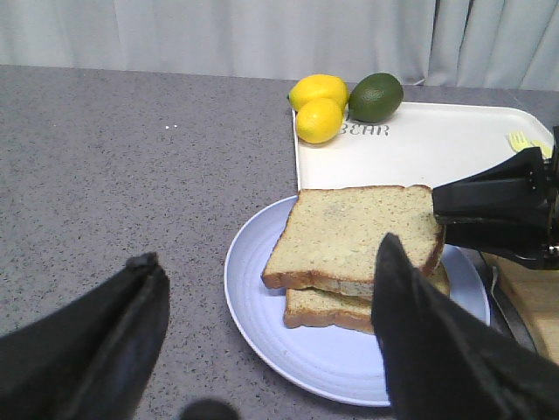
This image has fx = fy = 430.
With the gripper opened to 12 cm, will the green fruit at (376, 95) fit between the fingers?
Yes.
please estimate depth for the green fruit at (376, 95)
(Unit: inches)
About 23.8 in.
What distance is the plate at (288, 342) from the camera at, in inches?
About 13.7 in.
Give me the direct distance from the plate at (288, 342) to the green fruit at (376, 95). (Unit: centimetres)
About 38.5 cm.
